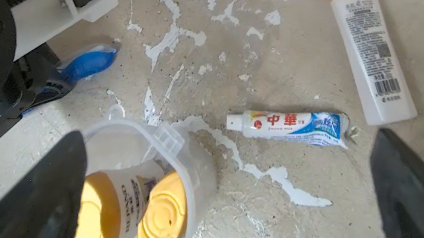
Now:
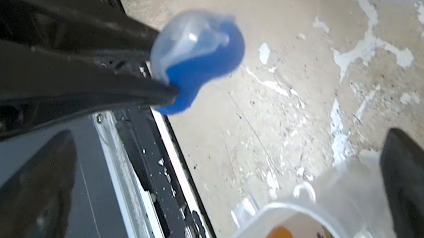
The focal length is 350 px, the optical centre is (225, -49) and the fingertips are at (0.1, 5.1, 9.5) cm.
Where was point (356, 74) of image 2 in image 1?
[164, 61]
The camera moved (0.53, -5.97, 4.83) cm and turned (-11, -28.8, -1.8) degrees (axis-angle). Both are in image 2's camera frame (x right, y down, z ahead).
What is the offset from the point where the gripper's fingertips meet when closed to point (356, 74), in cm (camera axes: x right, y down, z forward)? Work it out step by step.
Match in image 1: (164, 61)
Lens distortion: small
Without the rotation = (164, 61) rotated by (11, 28.8, 1.8) degrees = (342, -7)
Disparity in y = -7 − 74 = -81 px
Pixels from centre = -7 − (-49) = 42 px
Depth = (focal length × move down − pixels from centre × move ahead) ÷ disparity = (350 × (-5.97) − 42 × 4.83) ÷ (-81) = (-2089.5 − 202.86) ÷ (-81) = -2292.36 ÷ (-81) = 28.3 cm
Right of the camera ≈ 10.6 cm
Down from the camera ≈ 9.3 cm
From the fingertips = (right, down, depth) − fingertips = (10.6, 9.3, 28.3) − (0.1, 5.1, 9.5) = (10.5, 4.2, 18.8) cm
Between the fingers? no
